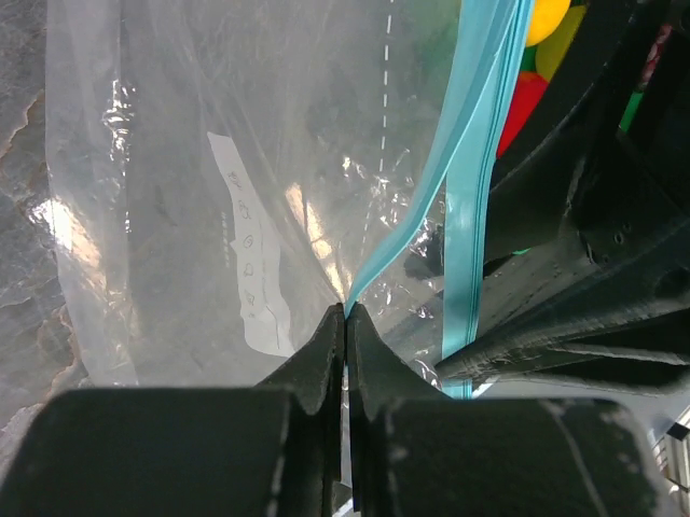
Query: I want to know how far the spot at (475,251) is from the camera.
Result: 15.8 cm
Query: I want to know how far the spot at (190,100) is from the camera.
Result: 28.0 cm
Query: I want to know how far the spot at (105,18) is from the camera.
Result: 24.9 cm
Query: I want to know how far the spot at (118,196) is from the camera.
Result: 27.3 cm
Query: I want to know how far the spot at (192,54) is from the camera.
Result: 27.4 cm
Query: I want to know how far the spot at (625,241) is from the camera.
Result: 15.4 cm
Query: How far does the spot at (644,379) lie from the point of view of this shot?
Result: 14.4 cm
